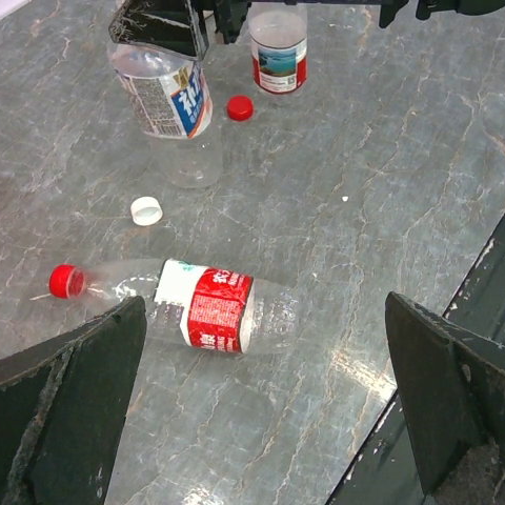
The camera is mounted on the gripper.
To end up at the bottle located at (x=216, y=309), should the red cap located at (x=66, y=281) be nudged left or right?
Right.
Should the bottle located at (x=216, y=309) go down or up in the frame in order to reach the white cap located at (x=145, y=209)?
Up.
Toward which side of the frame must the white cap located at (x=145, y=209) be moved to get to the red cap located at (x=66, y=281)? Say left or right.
Left.
